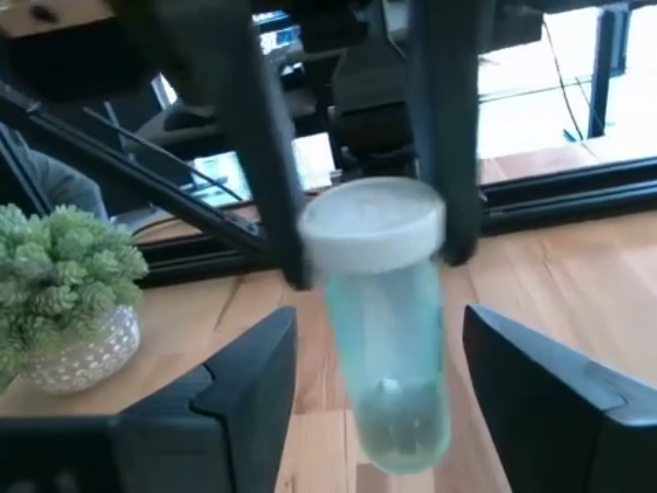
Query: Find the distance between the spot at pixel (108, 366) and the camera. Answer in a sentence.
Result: The z-distance from the camera to the spot at pixel (108, 366) is 36.0 centimeters.
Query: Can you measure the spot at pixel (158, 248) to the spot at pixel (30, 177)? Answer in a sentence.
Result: The actual distance between the spot at pixel (158, 248) and the spot at pixel (30, 177) is close to 14.3 centimeters.
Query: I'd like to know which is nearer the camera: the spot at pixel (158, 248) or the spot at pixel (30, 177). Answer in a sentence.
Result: Measured from the camera, the closer of the spot at pixel (158, 248) and the spot at pixel (30, 177) is the spot at pixel (30, 177).
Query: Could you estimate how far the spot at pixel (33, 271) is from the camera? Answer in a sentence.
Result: The scene depth at the spot at pixel (33, 271) is 30.2 centimeters.
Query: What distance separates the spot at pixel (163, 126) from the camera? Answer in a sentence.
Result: Measured from the camera, the spot at pixel (163, 126) is 80.8 centimeters away.
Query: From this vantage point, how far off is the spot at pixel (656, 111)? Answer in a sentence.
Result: The scene depth at the spot at pixel (656, 111) is 258.1 centimeters.
